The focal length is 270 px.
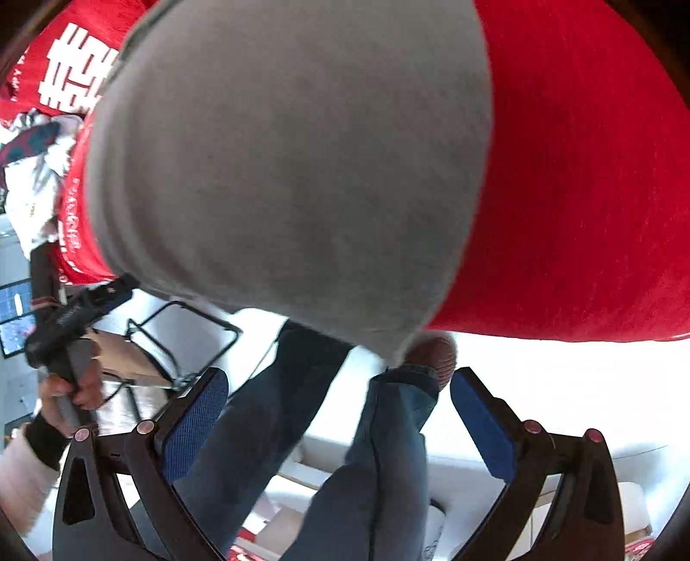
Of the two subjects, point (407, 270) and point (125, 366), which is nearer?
point (407, 270)

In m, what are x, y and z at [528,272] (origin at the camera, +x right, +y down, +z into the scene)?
(0.093, -0.011, 0.106)

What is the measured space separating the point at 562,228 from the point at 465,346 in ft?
2.115

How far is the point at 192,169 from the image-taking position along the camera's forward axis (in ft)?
0.338

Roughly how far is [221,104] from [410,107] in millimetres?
76

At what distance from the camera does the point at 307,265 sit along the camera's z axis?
4.57 inches

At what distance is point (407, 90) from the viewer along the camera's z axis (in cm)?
6.5

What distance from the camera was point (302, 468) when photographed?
0.866m

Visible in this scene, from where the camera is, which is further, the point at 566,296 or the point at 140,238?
the point at 140,238

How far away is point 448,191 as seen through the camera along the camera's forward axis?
0.083m

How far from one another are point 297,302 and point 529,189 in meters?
0.121

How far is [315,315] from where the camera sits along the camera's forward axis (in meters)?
0.137

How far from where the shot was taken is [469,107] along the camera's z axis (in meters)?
0.063

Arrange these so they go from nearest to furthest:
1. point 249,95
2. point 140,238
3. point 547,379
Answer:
point 249,95, point 140,238, point 547,379

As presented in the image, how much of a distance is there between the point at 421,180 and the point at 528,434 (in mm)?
92

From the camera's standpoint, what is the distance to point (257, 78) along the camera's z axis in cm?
7.3

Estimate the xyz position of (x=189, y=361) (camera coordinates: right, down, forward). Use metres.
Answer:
(-0.668, 0.302, 1.034)
